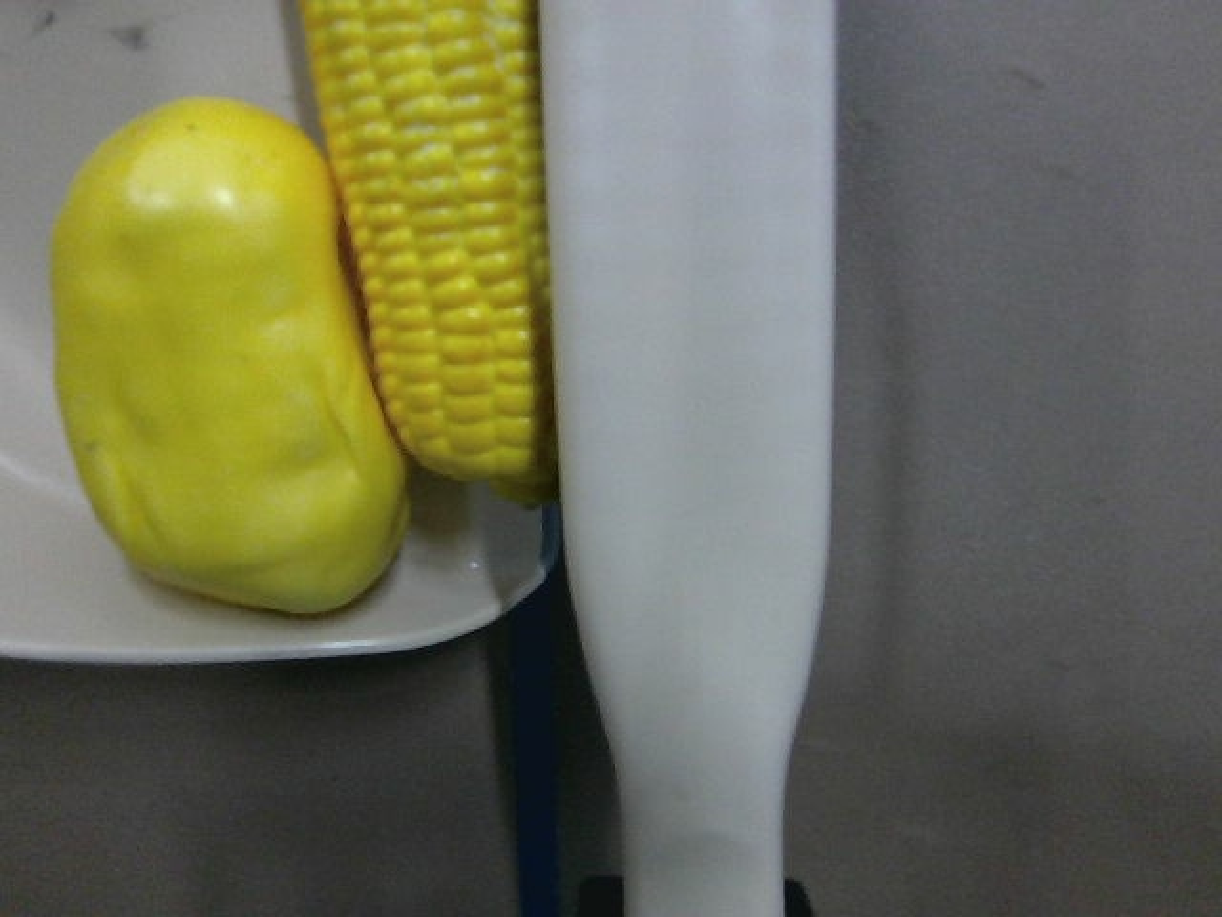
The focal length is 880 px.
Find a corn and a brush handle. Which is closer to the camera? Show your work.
Corn: pixel (426, 86), depth: about 12.8 cm
Brush handle: pixel (690, 109), depth: about 10.3 cm
Comparison: 10.3 < 12.8
Closer: brush handle
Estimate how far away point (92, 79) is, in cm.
18.3
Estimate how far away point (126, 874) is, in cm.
22.6
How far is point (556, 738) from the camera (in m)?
0.21
